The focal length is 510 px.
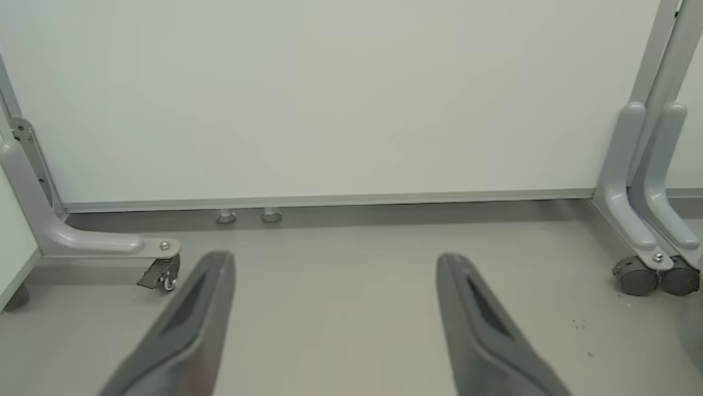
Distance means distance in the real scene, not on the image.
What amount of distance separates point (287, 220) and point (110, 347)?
38.5cm

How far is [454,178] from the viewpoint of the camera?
2.893ft

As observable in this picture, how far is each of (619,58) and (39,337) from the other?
959 millimetres

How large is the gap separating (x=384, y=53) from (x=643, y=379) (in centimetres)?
56.6

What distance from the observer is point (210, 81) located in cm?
75.9

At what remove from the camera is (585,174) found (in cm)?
89.9

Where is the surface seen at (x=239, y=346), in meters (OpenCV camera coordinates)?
(-0.158, 0.209, 0.693)

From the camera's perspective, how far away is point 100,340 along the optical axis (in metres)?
0.698

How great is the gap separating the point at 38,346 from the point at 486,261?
0.708m

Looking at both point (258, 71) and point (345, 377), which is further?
point (258, 71)

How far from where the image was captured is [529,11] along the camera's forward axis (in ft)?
2.461

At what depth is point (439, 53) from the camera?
2.524 ft

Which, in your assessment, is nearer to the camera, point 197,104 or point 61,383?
point 61,383

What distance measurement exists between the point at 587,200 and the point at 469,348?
102.6 centimetres

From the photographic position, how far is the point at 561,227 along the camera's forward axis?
3.085 ft

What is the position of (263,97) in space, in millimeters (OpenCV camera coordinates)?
(-134, -153, 778)

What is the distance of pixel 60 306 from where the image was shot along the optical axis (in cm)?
75.1

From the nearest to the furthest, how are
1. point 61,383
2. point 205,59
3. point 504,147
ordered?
point 61,383 < point 205,59 < point 504,147

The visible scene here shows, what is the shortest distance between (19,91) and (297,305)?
1.739 ft

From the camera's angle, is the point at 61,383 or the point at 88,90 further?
the point at 88,90

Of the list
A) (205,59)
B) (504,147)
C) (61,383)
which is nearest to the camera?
(61,383)

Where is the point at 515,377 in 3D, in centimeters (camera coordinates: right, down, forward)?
(2.5, 2.8, 7.8)

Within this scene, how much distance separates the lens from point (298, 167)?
2.777ft
